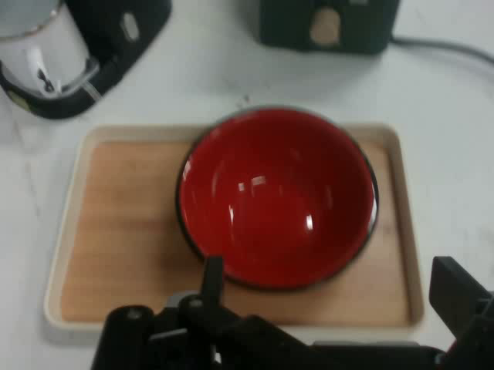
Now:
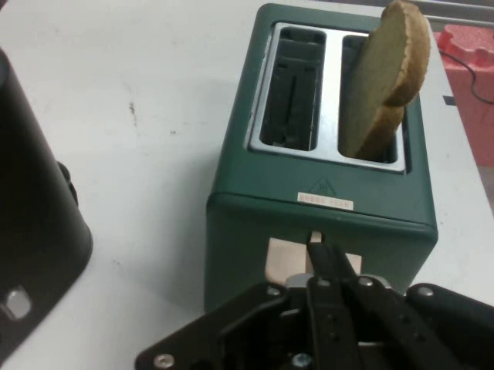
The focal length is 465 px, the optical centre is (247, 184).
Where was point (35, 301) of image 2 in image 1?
[141, 30]
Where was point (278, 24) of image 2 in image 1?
out of view
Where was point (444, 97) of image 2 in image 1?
out of view
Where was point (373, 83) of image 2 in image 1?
out of view
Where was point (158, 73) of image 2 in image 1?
out of view
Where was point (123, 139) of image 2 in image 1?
out of view
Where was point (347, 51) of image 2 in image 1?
out of view
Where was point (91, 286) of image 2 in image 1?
[175, 30]
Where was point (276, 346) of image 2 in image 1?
out of view
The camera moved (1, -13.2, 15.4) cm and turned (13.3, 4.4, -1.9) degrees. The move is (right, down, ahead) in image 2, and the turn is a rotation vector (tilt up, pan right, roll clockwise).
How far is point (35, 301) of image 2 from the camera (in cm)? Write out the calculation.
Same point in image 1: (141, 30)
Lens distortion: small
With the camera's turn undone = (141, 30) rotated by (-13.3, -4.4, 1.9) degrees = (112, 137)
Parallax in y = 137 - 301 = -164 px
Pixels from centre = 137 - 184 = -47 px
Depth = (focal length × move down - pixels from centre × move ahead) / parallax = (465 × (-13.2) - (-47) × 15.4) / (-164) = (-6138 - (-723.8)) / (-164) = -5414.2 / (-164) = 33.0 cm
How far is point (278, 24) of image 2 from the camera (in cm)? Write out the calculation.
Same point in image 1: out of view, so can't triangulate
Depth by eye ≈ 36.4 cm
